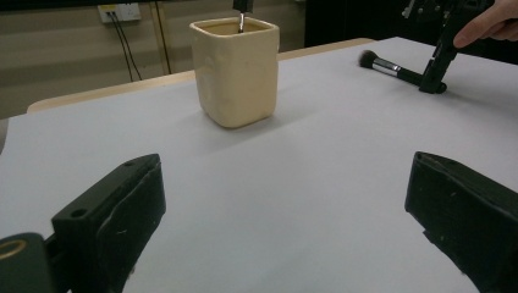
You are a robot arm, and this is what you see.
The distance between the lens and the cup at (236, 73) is 27.4 centimetres.
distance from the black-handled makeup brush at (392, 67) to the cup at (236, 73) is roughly 31.5 centimetres
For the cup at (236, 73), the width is 9.6 centimetres.
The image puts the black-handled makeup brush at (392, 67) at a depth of 45.3 centimetres.
